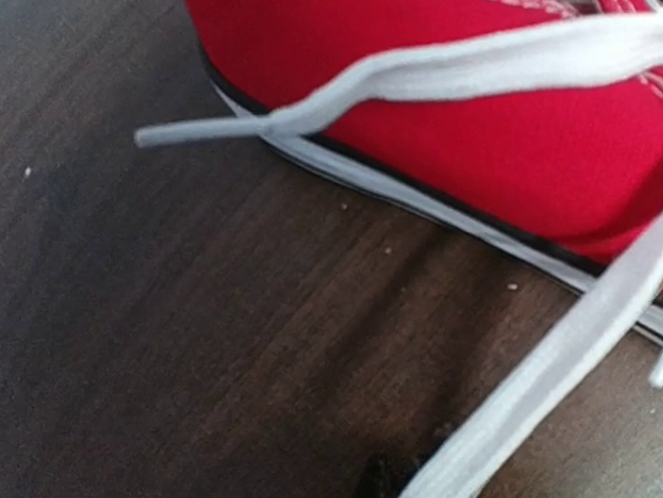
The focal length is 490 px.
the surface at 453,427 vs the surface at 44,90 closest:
The surface at 453,427
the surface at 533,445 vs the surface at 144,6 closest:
The surface at 533,445
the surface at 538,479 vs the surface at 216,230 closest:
The surface at 538,479
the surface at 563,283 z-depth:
0.096 m
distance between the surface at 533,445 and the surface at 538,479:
0.008 m
